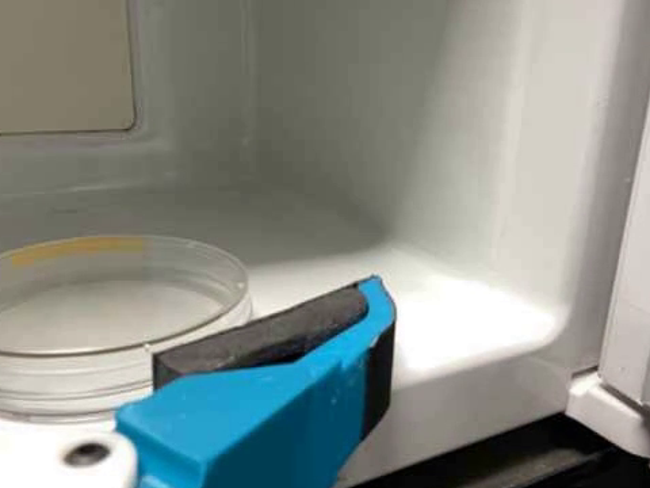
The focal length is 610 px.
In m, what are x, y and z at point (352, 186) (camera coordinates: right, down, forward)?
(0.014, -0.030, 0.313)

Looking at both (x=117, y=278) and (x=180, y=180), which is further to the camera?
(x=180, y=180)

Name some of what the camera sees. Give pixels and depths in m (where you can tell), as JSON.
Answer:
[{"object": "petri dish", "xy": [84, 312]}, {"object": "incubator", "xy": [457, 115], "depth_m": 0.236}]

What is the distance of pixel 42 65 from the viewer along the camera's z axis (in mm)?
341

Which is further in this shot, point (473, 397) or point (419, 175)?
point (419, 175)

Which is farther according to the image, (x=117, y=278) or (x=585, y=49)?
(x=117, y=278)

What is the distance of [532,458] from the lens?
0.712ft

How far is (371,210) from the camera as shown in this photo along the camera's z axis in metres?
0.30

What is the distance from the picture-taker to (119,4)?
35.1 cm

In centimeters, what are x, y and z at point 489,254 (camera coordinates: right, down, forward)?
(6.1, 0.4, 23.2)

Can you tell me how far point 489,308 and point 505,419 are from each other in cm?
3.8

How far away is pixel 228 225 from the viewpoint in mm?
313

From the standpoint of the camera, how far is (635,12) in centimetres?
17.3

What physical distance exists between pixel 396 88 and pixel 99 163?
0.658ft

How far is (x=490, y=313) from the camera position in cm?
22.0

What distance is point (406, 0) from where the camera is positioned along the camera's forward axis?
253 millimetres

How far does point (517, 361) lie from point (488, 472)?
40 mm

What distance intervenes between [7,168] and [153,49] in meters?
0.11
